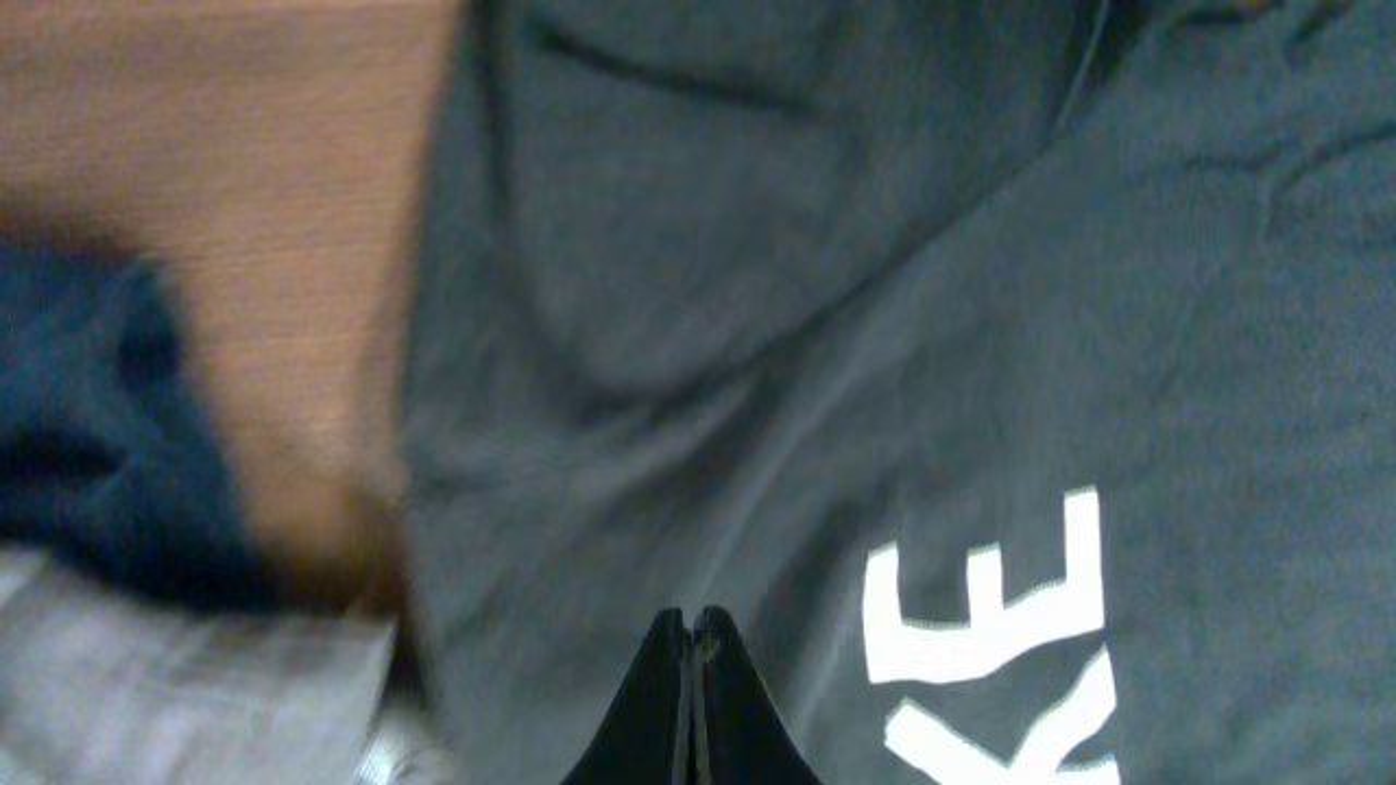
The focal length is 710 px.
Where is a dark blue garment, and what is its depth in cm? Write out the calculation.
Pixel: (118, 498)
Edge pixels: (136, 264), (136, 589)
Size in pixels = 589 - 264 = 325 px
Real size: about 8.0 cm
Distance = focal length * real size / size in pixels = 710 * 8.0 / 325 = 17.5 cm
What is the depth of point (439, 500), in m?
0.202
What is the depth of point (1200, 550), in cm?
24.1
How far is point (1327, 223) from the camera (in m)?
0.219
